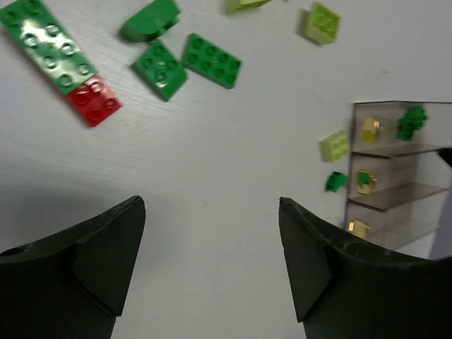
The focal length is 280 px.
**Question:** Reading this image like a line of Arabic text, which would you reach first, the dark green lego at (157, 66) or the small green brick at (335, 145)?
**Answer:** The small green brick

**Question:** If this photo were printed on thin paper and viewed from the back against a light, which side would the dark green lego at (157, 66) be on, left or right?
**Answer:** Right

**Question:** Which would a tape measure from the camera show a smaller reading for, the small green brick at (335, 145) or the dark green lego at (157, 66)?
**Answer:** The dark green lego

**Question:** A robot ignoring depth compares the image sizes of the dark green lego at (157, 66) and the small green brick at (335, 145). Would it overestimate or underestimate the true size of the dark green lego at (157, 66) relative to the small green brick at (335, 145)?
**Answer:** Overestimate

